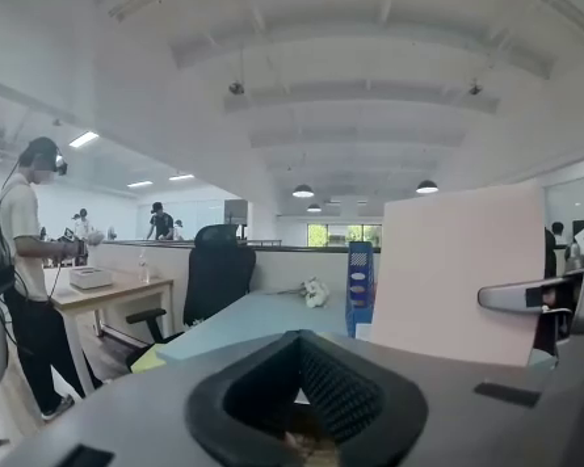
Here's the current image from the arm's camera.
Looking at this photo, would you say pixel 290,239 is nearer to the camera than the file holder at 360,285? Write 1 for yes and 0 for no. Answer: 0
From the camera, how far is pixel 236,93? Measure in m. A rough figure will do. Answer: The depth is 2.12 m.
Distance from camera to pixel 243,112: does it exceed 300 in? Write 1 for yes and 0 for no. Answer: 0
